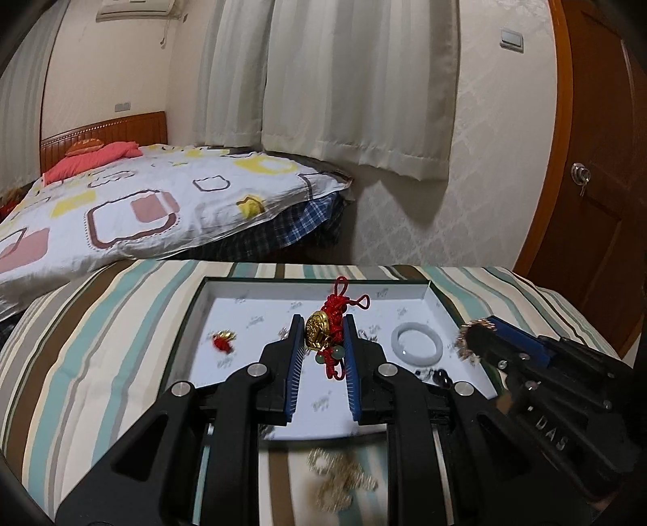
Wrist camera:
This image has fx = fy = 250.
distance from camera to the white tray located at (243, 291)?
1) 508 mm 2) 323 mm
Answer: 2)
distance from camera to the surface at (131, 138)?
1) 1599 mm 2) 802 mm
Answer: 1)
For this image, determine the depth of the bed located at (142, 202).
1) 521 mm 2) 249 mm
Answer: 1)
Range to the surface at (341, 258)?
1) 2327 mm 2) 1162 mm 3) 1644 mm
Answer: 2)
Do you think the surface at (273, 399) or the surface at (408, 217) is closer to the camera?
1) the surface at (408, 217) 2) the surface at (273, 399)
Answer: 2)
Which lies at a shorter distance from the camera: the surface at (528, 175) or the surface at (516, 225)?
1) the surface at (528, 175) 2) the surface at (516, 225)
Answer: 1)
